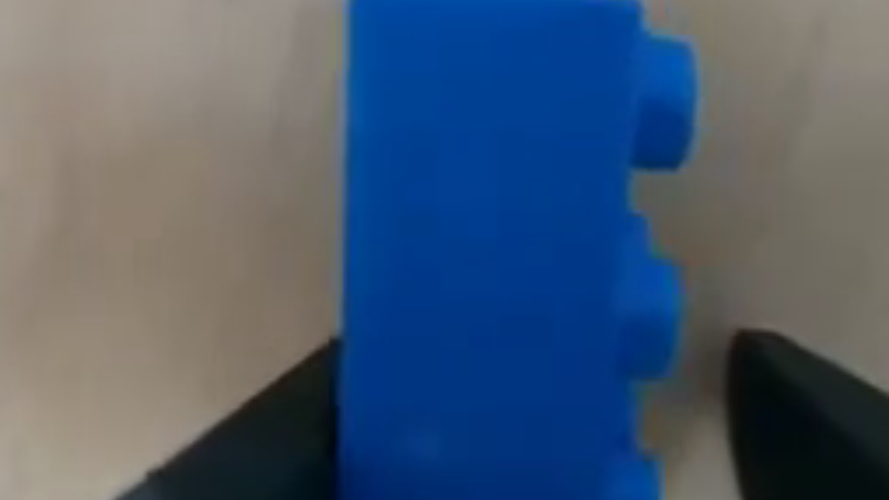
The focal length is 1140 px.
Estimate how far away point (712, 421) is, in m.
0.108
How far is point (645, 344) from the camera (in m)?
0.080
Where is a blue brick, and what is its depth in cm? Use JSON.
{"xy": [495, 372], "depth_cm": 7.9}
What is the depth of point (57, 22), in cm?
10.4
